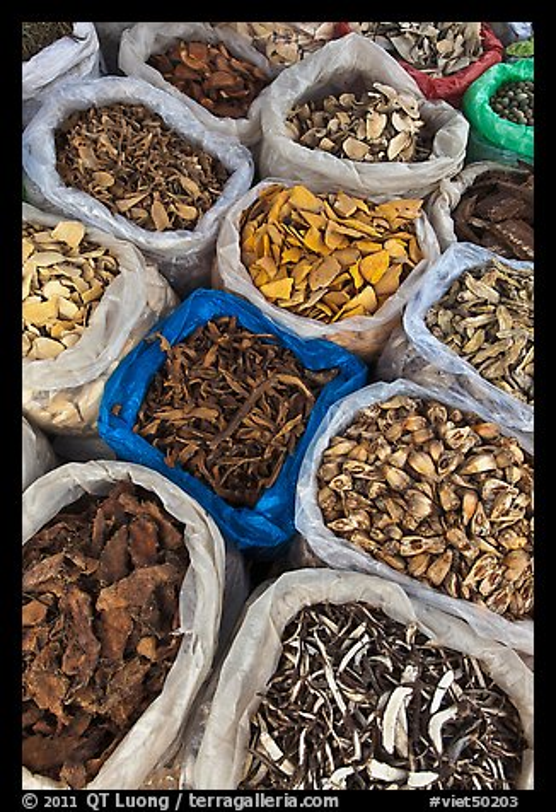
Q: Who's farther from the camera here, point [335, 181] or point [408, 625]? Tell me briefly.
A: Looks like point [335, 181].
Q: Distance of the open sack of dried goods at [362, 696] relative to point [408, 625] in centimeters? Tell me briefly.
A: Just about 12 centimetres.
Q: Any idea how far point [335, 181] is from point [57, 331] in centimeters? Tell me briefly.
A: roughly 46 centimetres
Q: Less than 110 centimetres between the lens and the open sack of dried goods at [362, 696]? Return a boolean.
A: false
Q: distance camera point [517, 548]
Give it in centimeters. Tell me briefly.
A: That's 160 centimetres.
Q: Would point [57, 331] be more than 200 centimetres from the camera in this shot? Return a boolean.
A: false
